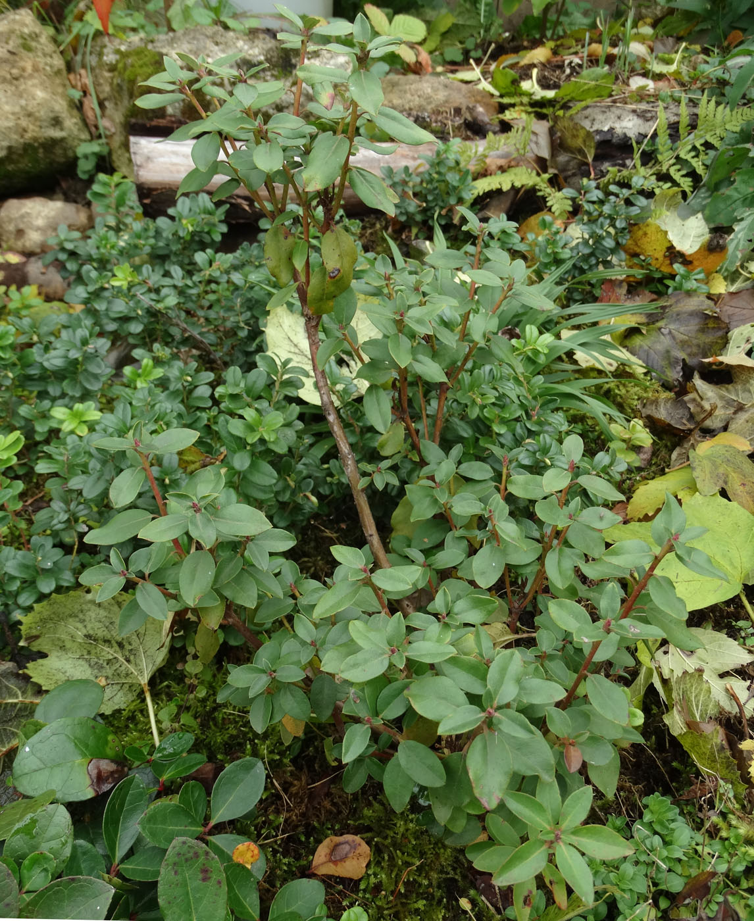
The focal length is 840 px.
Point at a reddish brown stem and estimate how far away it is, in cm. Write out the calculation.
Location: (343, 440)
Edges: (301, 285), (381, 568)
Size in pixels = √((381 − 301)² + (568 − 285)²) = 294 px
Real size ≈ 18.3 cm
Distance = focal length × real size / size in pixels = 840 × 18.3 / 294 = 52.3 cm
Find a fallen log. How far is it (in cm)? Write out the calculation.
Location: (177, 163)
Edges: (133, 172), (481, 144)
Size in pixels = √((481 − 133)² + (172 − 144)²) = 349 px
Real size ≈ 36.1 cm
Distance = focal length × real size / size in pixels = 840 × 36.1 / 349 = 86.9 cm
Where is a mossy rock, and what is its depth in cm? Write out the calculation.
Location: (147, 61)
Edges: (98, 96), (343, 55)
Size in pixels = √((343 − 98)² + (96 − 55)²) = 248 px
Real size ≈ 27.7 cm
Distance = focal length × real size / size in pixels = 840 × 27.7 / 248 = 93.8 cm
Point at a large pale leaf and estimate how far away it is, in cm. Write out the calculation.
Location: (91, 647)
Edges: (23, 623), (157, 667)
Size in pixels = √((157 − 23)² + (667 − 623)²) = 141 px
Real size ≈ 9.5 cm
Distance = focal length × real size / size in pixels = 840 × 9.5 / 141 = 56.6 cm
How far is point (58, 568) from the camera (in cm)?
56.2
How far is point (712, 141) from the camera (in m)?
0.812
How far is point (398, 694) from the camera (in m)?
0.431
